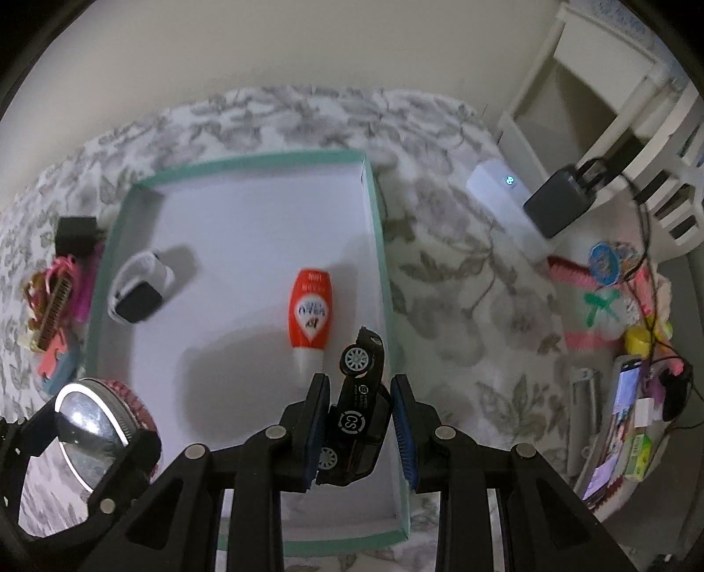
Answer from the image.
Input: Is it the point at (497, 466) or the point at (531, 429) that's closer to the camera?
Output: point at (497, 466)
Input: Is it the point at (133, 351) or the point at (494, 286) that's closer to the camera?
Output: point at (133, 351)
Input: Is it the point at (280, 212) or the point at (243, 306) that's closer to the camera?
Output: point at (243, 306)
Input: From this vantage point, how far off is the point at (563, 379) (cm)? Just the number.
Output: 18.9
